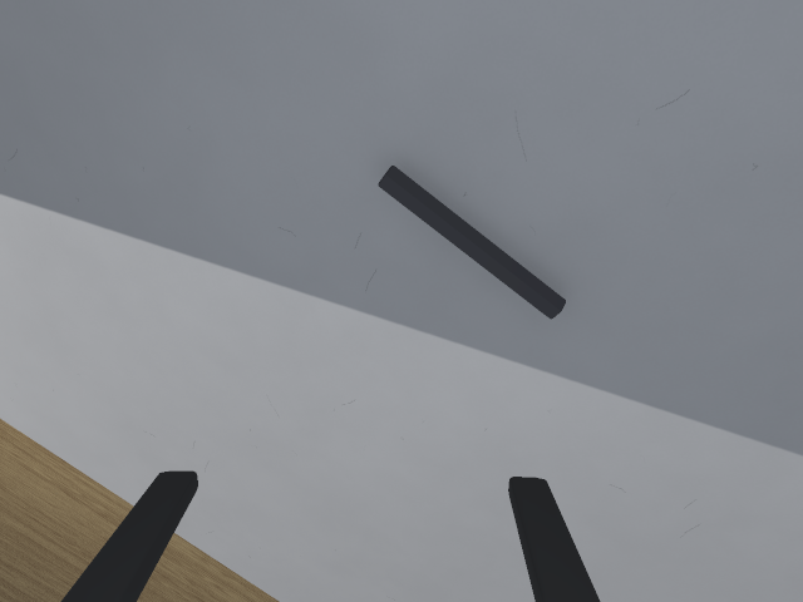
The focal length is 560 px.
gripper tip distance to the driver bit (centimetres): 9.6
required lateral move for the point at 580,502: right
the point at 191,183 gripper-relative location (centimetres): 7.1 left, 4.1 up, 11.9 forward
